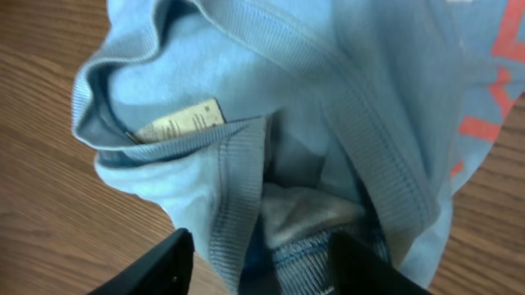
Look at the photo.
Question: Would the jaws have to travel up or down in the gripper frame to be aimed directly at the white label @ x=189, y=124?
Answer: up

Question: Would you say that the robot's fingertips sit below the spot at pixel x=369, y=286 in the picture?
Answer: no

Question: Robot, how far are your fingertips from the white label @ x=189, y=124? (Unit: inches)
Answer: 3.2

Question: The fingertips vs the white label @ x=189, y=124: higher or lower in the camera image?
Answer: lower

